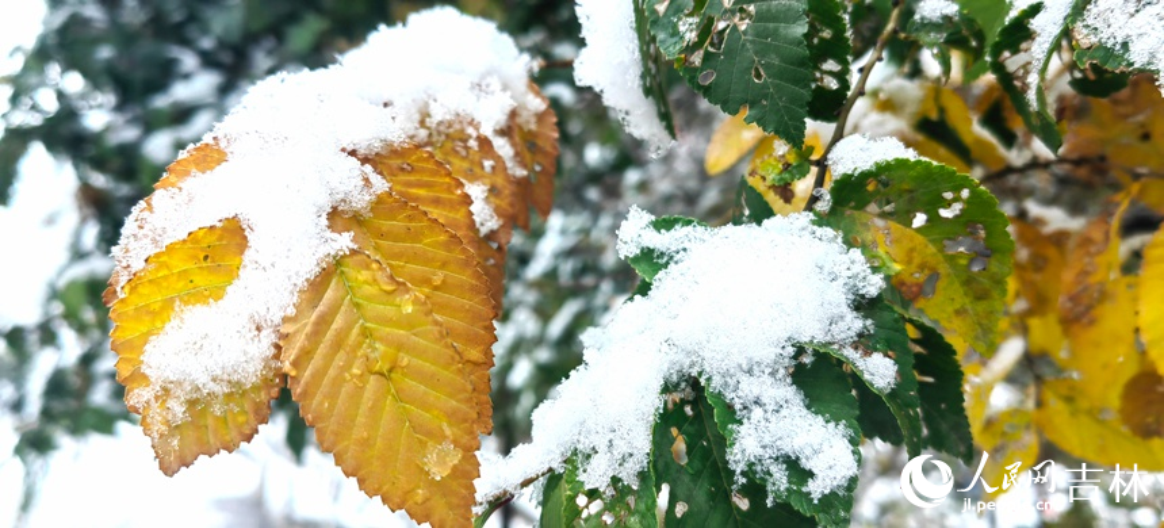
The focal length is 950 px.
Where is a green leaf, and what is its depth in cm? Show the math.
Position in the image: (934, 248)
Opposite edges: (864, 171), (1000, 317)
Apparent size = sqrt((1000 - 864)^2 + (317 - 171)^2) = 200 px
Real size: about 4.4 cm
Distance = focal length * real size / apparent size = 950 * 4.4 / 200 = 20.9 cm
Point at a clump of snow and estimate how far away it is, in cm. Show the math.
Position in the image: (310, 183)
Opposite edges: (131, 394), (485, 20)
Apparent size = sqrt((485 - 131)^2 + (394 - 20)^2) = 515 px
Real size: about 10.4 cm
Distance = focal length * real size / apparent size = 950 * 10.4 / 515 = 19.2 cm
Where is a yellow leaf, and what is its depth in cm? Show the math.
Position in the image: (148, 320)
Opposite edges: (180, 241), (191, 460)
Apparent size = sqrt((191 - 180)^2 + (460 - 241)^2) = 219 px
Real size: about 4.1 cm
Distance = focal length * real size / apparent size = 950 * 4.1 / 219 = 17.8 cm
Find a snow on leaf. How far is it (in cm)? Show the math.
Position in the image: (709, 355)
Opposite edges: (478, 485), (864, 261)
Apparent size = sqrt((864 - 478)^2 + (485 - 261)^2) = 446 px
Real size: about 8.9 cm
Distance = focal length * real size / apparent size = 950 * 8.9 / 446 = 19.0 cm
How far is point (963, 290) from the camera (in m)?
0.21
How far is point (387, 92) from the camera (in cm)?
22.9
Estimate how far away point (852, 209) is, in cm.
20.8
